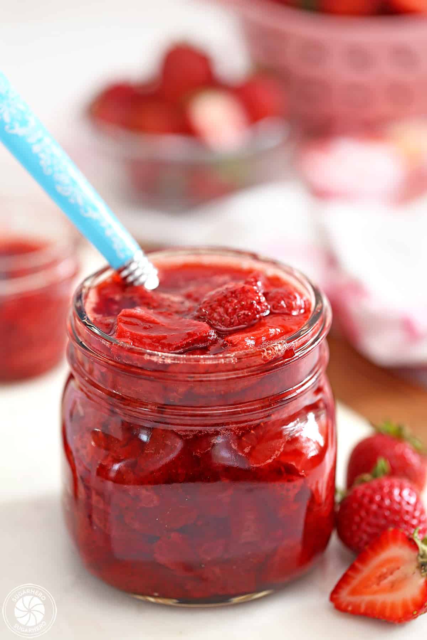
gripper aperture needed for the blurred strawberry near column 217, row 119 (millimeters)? 28mm
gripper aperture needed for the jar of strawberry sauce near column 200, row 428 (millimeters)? 81mm
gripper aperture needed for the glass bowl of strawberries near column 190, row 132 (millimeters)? 99mm
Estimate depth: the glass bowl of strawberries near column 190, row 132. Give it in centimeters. 62.9cm
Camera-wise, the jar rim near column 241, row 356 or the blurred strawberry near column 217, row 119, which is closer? The jar rim
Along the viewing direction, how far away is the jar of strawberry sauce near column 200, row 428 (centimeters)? 36.7cm
